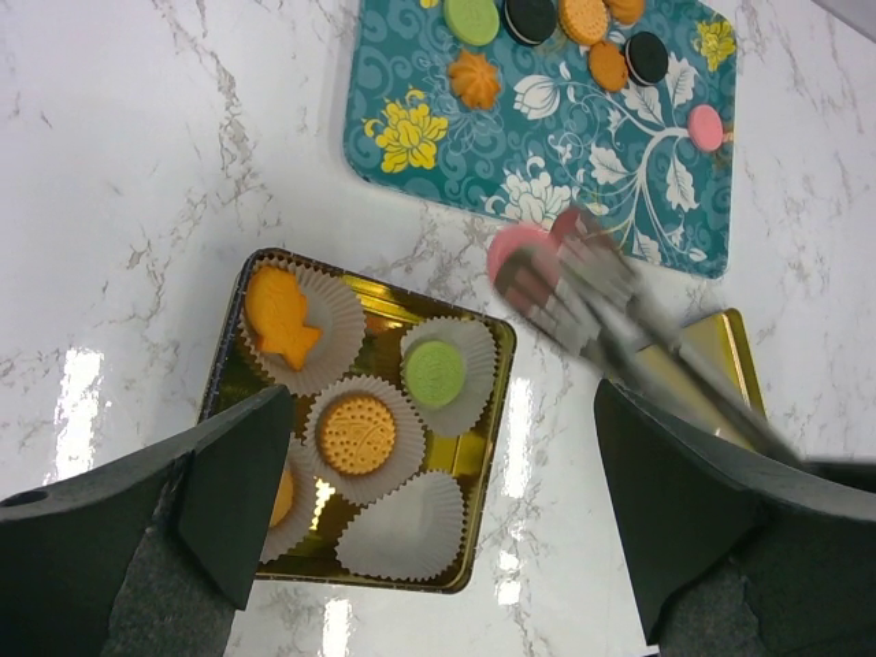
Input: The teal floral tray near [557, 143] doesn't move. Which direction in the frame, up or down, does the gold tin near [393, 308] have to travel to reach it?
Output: Up
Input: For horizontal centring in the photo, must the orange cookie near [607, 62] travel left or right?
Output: Left
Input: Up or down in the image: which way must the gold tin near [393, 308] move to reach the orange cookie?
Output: Up
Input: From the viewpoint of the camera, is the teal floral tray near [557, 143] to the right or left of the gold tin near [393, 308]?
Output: Right
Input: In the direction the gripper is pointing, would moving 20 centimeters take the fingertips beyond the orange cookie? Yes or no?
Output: No
